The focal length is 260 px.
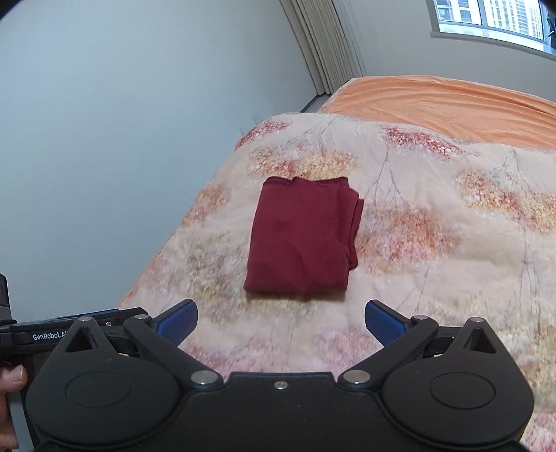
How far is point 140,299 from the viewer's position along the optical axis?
0.56 m

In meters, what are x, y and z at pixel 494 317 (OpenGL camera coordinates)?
(0.339, -0.128, -0.300)

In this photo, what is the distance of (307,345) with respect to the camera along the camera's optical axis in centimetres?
40.0

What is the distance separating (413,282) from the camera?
40.3 centimetres

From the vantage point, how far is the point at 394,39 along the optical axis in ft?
5.37

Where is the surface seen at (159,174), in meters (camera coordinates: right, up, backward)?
(-0.717, 0.363, -1.322)

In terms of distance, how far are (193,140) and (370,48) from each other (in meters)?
1.81

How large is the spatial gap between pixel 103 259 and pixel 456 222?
1459 mm

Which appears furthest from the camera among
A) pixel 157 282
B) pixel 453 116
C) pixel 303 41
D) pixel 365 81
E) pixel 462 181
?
pixel 303 41

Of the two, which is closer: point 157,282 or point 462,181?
point 462,181

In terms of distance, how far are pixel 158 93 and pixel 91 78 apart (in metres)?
0.42

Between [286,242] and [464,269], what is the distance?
33.6 cm

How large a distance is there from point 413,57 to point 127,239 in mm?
2648

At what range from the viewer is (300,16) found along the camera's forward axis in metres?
1.75

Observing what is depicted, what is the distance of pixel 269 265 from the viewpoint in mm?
460

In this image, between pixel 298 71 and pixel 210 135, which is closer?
pixel 210 135

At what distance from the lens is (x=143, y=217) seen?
4.222 feet

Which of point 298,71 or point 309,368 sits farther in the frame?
point 298,71

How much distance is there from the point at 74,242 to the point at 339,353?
1259 mm

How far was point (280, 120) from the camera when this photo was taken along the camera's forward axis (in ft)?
2.50

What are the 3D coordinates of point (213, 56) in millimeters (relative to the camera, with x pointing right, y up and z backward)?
(-478, 1215, -1366)

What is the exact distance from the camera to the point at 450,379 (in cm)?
4.8

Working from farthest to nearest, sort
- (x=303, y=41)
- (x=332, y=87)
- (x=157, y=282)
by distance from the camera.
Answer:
(x=332, y=87) > (x=303, y=41) > (x=157, y=282)
